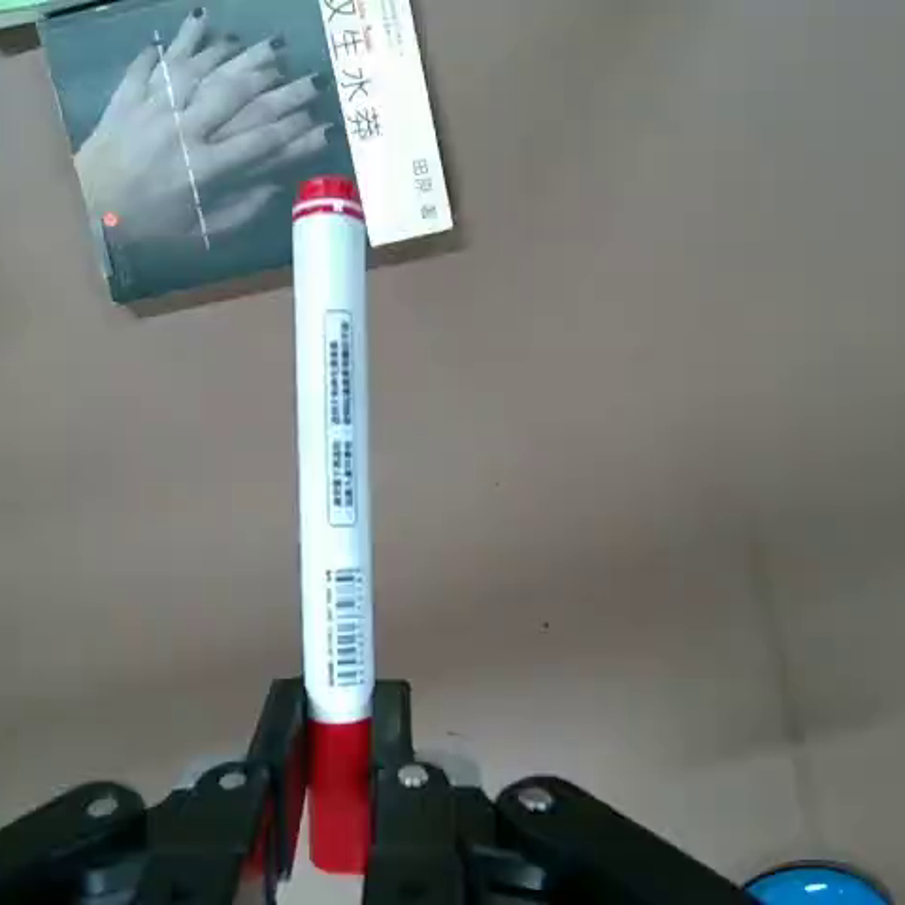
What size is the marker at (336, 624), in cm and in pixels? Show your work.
Real size ≈ 14.3 cm
Opposite edges: (327, 176), (342, 871)
Apparent size = √((342 - 327)² + (871 - 176)²) = 695 px
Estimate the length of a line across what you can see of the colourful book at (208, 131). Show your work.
Real size ≈ 21.0 cm
Opposite edges: (73, 162), (424, 84)
Apparent size = √((424 - 73)² + (162 - 84)²) = 360 px
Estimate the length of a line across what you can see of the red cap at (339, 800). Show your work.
Real size ≈ 3.0 cm
Opposite edges: (339, 724), (339, 872)
Apparent size = 872 - 724 = 148 px
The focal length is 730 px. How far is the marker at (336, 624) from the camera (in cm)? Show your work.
Distance = focal length × real size / apparent size = 730 × 14.3 / 695 = 15.0 cm
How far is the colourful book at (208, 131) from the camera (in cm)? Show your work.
Distance = focal length × real size / apparent size = 730 × 21.0 / 360 = 42.6 cm
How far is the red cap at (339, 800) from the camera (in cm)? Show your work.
Distance = focal length × real size / apparent size = 730 × 3.0 / 148 = 14.8 cm
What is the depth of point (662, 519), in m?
0.470
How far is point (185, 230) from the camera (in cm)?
43.1
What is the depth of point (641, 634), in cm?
48.5
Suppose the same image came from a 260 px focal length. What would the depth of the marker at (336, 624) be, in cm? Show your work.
Distance = focal length × real size / apparent size = 260 × 14.3 / 695 = 5.3 cm
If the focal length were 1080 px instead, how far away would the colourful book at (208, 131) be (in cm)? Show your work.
Distance = focal length × real size / apparent size = 1080 × 21.0 / 360 = 63.0 cm
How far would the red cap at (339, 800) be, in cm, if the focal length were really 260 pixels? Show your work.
Distance = focal length × real size / apparent size = 260 × 3.0 / 148 = 5.3 cm
